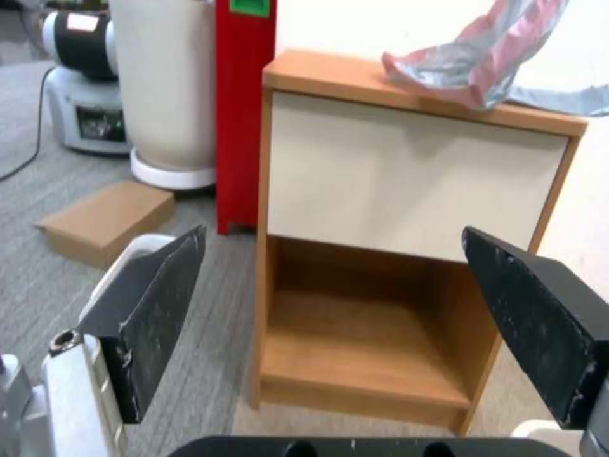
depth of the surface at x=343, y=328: 0.634 m
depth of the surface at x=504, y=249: 0.099 m
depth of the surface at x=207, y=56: 0.909 m
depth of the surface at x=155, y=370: 0.091 m
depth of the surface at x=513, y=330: 0.095 m
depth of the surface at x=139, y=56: 0.898 m
